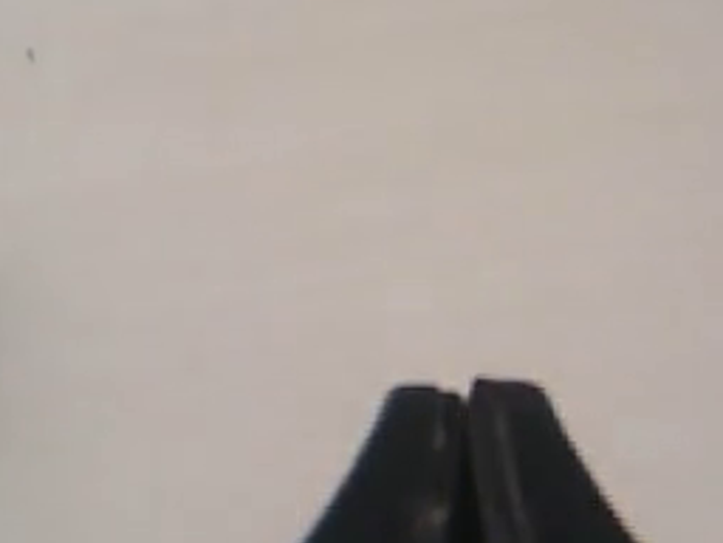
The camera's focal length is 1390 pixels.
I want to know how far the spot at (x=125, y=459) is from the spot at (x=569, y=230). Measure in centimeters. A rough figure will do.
~14 centimeters
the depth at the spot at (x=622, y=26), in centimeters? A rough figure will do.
I'd estimate 49 centimeters.
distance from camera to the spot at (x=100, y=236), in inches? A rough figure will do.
That's 17 inches.
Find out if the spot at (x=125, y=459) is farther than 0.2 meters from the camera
Yep
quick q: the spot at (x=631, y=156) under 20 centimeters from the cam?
Nope
